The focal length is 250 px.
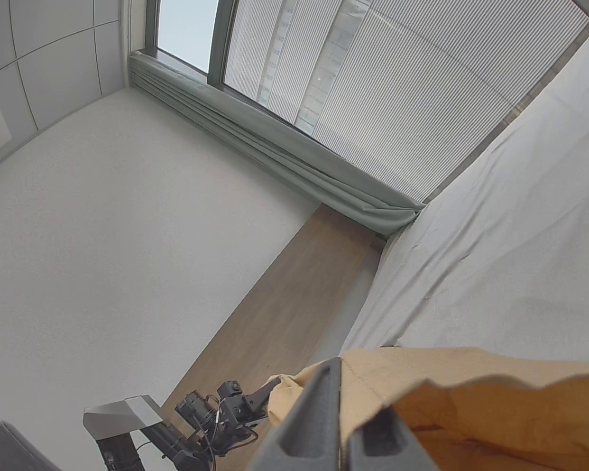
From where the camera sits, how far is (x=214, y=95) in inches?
56.45

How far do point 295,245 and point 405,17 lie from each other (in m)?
1.24

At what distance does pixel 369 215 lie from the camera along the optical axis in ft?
4.34

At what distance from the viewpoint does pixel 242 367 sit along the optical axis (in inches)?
37.16

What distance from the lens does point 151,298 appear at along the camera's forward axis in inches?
41.11

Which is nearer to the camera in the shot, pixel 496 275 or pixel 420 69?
pixel 496 275

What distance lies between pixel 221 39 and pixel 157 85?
0.66m

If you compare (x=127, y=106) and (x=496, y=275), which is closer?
(x=496, y=275)

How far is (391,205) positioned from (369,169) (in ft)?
0.88

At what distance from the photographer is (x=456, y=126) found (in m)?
0.94

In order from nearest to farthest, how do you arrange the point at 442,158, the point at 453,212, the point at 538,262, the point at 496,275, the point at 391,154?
the point at 538,262 → the point at 496,275 → the point at 453,212 → the point at 442,158 → the point at 391,154

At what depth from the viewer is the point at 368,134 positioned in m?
1.26

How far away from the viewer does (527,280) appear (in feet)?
1.01

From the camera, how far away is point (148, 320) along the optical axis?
987mm

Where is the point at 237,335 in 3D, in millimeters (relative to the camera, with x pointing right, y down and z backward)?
(-251, 421, -1016)

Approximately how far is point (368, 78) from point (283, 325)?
4.147ft

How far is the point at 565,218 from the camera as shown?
0.27 m

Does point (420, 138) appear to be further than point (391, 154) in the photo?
No

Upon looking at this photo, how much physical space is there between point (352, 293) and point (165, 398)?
39.46 inches

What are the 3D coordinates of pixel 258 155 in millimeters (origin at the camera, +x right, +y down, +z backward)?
(-235, -496, -1504)

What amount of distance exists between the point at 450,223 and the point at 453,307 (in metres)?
0.39

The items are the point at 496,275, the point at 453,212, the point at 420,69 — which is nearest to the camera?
the point at 496,275

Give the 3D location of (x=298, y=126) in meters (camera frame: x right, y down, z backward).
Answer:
(0.010, -0.688, -1.491)
